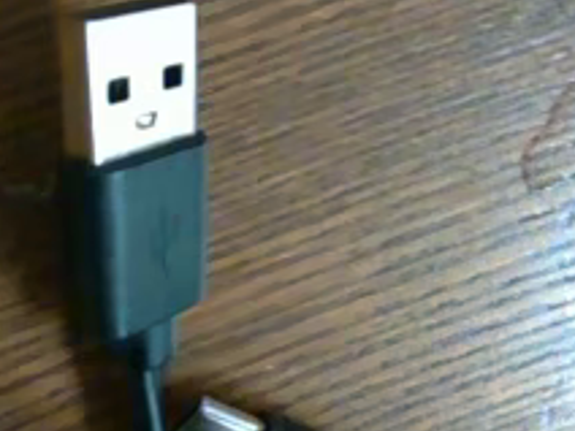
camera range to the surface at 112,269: 81 millimetres
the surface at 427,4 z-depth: 96 millimetres
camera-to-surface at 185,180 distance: 83 millimetres
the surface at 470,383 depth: 107 millimetres
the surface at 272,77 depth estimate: 93 millimetres
